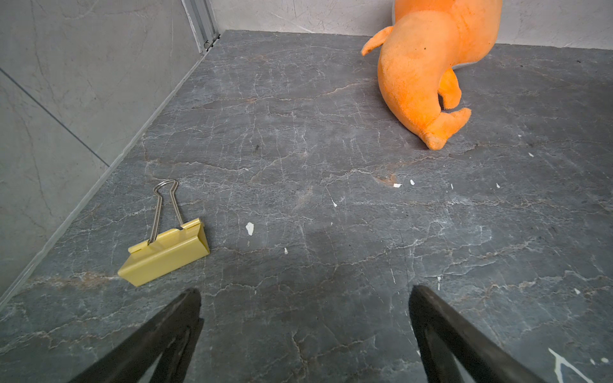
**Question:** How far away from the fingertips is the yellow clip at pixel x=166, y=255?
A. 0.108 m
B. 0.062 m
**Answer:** A

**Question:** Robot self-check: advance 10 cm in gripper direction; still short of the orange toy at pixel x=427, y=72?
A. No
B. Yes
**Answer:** B

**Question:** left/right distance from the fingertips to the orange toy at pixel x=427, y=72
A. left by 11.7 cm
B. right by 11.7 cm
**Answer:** B

